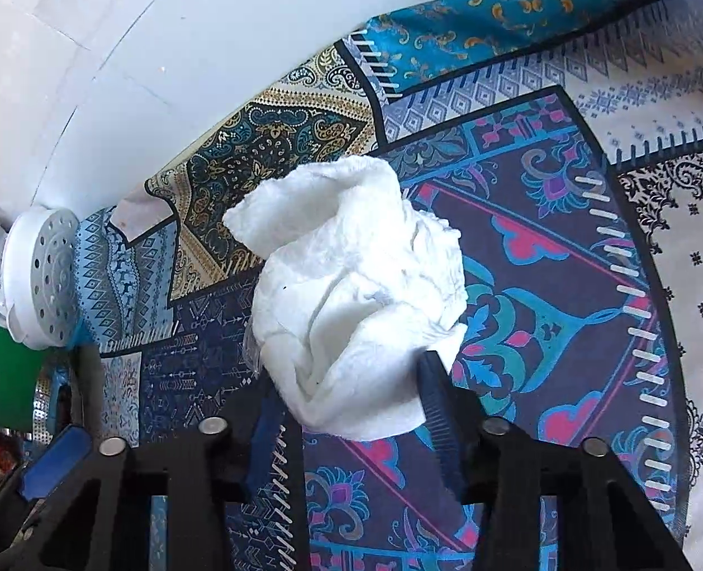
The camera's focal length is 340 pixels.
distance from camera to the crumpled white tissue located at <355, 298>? Approximately 10.0 centimeters.
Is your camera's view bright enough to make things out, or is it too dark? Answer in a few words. Bright enough to see clearly.
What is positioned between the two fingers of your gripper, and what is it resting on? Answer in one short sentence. A crumpled white tissue or cloth is between the fingers, resting on the patterned fabric.
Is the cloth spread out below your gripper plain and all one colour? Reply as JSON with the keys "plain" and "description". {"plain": false, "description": "The cloth has a multicoloured patchwork pattern."}
